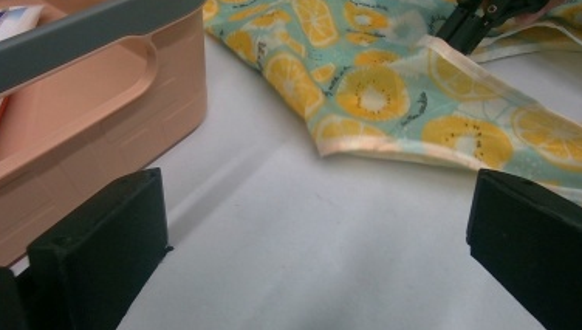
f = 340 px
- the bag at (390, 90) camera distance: 219 millimeters
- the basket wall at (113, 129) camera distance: 146 millimeters
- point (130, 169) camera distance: 171 millimeters
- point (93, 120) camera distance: 132 millimeters
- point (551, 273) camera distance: 67 millimeters
